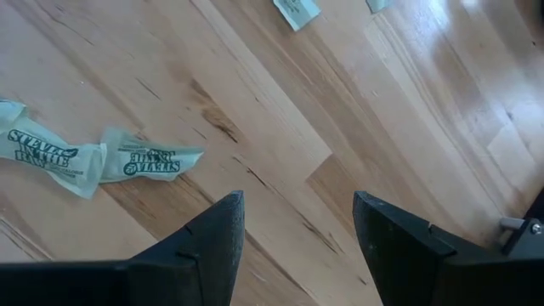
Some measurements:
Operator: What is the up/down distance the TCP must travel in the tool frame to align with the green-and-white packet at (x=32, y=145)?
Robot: 0.008 m up
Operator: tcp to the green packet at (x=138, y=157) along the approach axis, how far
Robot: 0.061 m
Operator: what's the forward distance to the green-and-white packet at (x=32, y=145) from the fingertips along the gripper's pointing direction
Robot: 0.044 m
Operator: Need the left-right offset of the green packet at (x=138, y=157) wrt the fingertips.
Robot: 0.095 m to the left
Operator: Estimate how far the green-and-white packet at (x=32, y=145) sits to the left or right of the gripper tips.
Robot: 0.142 m to the left
